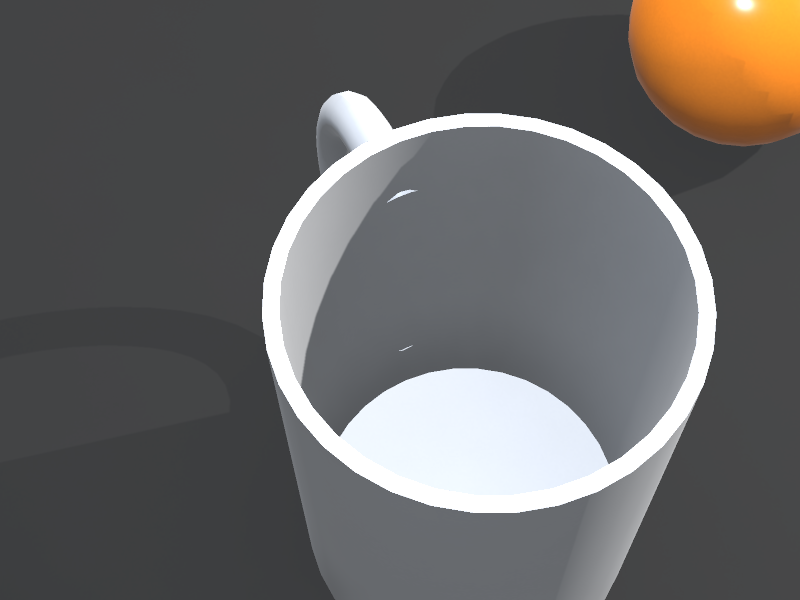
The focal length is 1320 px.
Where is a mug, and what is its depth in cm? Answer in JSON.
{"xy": [480, 354], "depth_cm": 32.9}
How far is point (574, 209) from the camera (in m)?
0.259
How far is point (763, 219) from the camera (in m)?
0.361
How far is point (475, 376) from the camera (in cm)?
33.5
